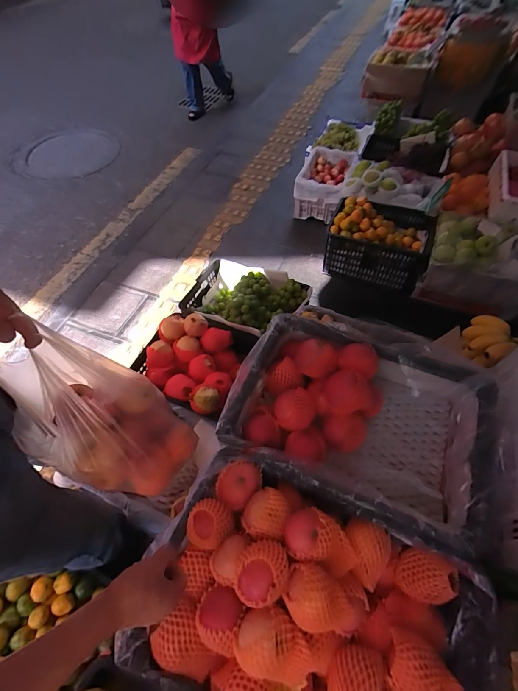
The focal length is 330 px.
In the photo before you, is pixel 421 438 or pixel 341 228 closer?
pixel 421 438

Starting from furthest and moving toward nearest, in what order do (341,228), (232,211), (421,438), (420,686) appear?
1. (232,211)
2. (341,228)
3. (421,438)
4. (420,686)

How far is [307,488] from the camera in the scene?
58.7 centimetres

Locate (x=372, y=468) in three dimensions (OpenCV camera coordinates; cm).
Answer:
(23.4, 25.2, 67.4)

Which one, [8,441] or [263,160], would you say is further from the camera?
[263,160]

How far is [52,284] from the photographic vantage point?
6.944 feet

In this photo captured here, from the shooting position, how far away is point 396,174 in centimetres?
174.1

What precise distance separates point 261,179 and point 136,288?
3.849 ft

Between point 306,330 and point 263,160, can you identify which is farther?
point 263,160

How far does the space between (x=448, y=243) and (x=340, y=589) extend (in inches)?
55.38

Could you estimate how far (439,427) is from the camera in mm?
738

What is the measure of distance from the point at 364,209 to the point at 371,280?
0.344 metres

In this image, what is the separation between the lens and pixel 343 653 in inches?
18.82

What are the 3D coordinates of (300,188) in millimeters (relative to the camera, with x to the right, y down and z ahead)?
(238, -896, 1870)

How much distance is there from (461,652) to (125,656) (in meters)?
0.491

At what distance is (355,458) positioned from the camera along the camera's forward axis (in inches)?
27.07

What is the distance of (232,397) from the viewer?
0.692m

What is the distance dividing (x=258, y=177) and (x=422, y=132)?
1038 mm

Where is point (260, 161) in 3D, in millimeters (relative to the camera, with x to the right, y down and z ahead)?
(11, -1381, 2458)

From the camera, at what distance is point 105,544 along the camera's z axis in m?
0.724

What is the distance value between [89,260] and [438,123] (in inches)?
91.88

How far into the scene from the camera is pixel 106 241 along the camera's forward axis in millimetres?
2283

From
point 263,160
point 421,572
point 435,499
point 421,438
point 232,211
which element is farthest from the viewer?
point 263,160
